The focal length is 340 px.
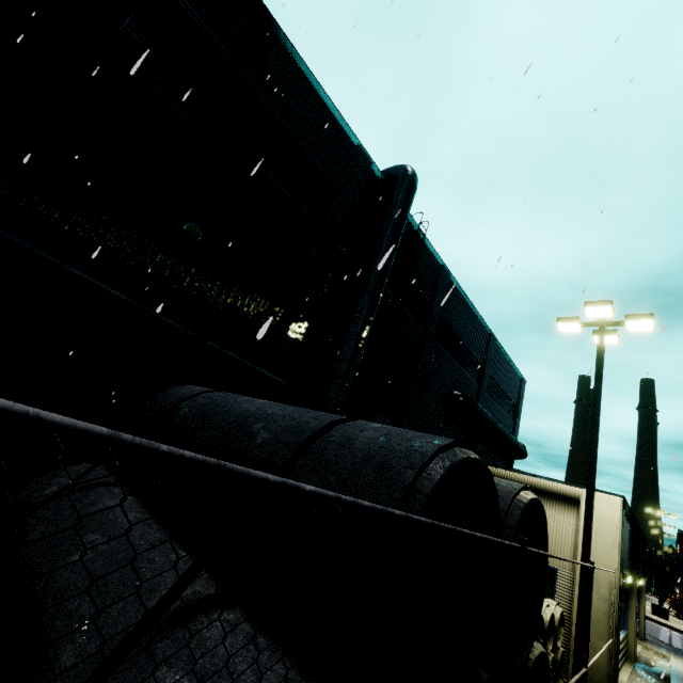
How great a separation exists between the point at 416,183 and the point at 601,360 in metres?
9.60

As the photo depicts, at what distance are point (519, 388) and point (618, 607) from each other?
70.2 ft

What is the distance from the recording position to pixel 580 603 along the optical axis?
8266 millimetres

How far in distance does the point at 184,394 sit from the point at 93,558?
9.73 feet

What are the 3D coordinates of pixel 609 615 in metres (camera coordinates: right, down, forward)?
(7.17, 7.31, 9.12)

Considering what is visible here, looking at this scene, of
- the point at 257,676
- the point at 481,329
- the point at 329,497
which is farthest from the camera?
the point at 481,329

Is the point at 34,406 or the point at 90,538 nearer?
the point at 90,538

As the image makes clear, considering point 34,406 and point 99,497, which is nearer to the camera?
point 99,497

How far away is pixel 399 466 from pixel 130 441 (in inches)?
82.0

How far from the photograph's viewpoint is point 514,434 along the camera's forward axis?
2758 cm

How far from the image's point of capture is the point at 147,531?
355 cm

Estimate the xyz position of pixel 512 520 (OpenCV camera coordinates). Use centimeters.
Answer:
(192, 201, 384)

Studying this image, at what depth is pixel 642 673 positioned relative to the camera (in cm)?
1265

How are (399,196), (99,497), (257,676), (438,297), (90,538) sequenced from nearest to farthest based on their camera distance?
1. (257,676)
2. (90,538)
3. (99,497)
4. (399,196)
5. (438,297)

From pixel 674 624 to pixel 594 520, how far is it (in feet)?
127

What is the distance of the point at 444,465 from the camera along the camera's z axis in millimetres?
2648

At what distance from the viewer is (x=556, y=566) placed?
10.4 meters

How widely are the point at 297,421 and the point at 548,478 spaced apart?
36.5 feet

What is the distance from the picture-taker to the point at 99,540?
3357 millimetres

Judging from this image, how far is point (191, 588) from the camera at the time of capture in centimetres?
272

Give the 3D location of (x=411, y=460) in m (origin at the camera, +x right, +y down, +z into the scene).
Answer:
(0.54, 0.92, 2.65)

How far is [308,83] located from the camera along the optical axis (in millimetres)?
12117

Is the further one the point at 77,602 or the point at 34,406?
the point at 34,406
